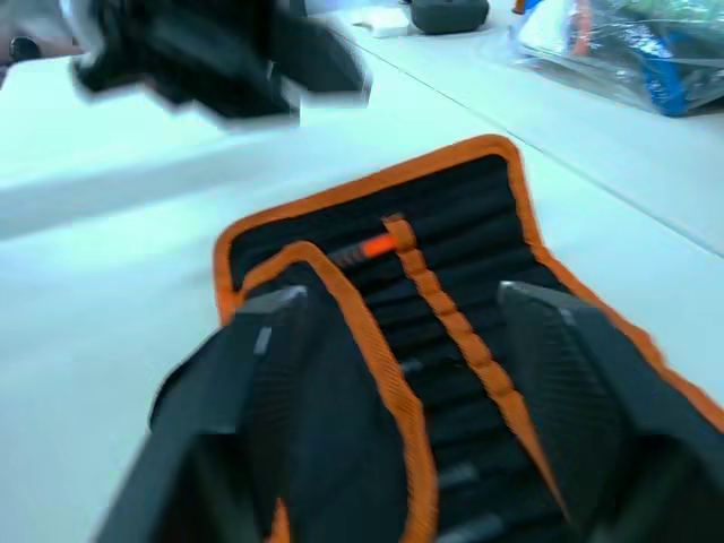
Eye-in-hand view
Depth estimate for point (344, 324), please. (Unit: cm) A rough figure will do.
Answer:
~19 cm
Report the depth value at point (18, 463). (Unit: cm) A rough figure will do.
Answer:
~17 cm
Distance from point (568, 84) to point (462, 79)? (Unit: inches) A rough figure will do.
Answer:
~4 in
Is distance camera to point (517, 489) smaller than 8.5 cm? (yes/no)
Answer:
no
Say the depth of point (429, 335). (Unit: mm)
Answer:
~186 mm
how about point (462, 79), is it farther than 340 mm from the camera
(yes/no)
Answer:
yes
